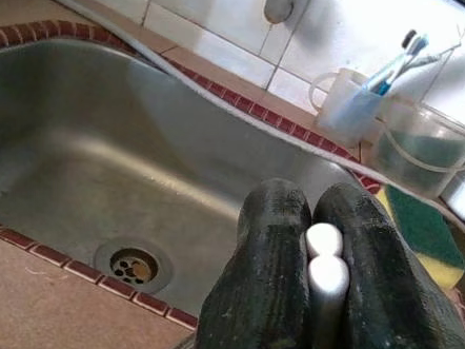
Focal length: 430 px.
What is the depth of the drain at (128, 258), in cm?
44.7
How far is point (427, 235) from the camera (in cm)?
37.9
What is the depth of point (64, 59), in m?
0.454
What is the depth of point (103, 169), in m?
0.523
